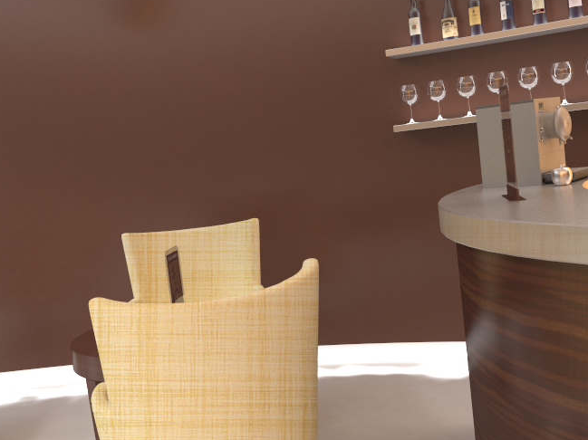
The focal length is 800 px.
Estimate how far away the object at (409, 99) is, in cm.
458.1
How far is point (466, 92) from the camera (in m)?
4.378
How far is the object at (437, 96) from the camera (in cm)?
451.4
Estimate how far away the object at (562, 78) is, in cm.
419.4
